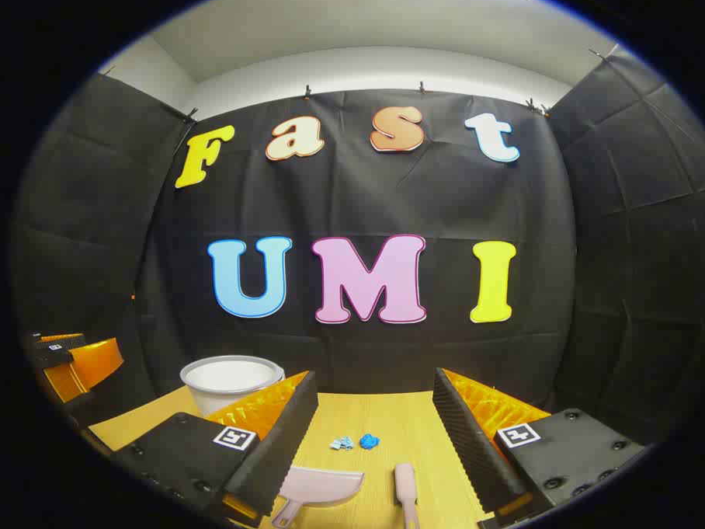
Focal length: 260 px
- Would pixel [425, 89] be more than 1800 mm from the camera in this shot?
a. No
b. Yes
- a
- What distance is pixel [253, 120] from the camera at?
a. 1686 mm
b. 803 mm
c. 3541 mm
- b
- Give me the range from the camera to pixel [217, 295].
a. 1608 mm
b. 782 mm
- b
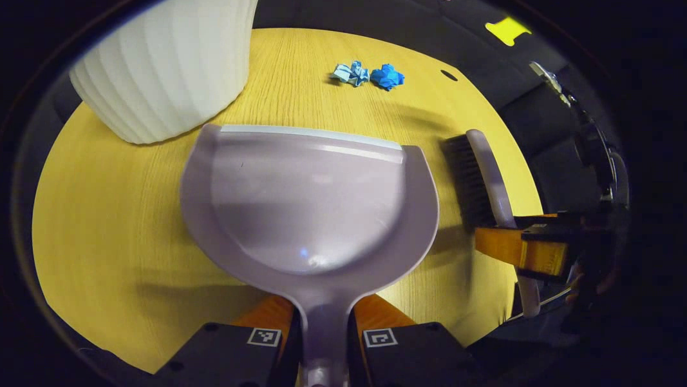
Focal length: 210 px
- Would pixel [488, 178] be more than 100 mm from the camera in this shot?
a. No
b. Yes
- b
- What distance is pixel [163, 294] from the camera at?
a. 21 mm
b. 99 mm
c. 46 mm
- b
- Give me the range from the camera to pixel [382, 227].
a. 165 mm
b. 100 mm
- a
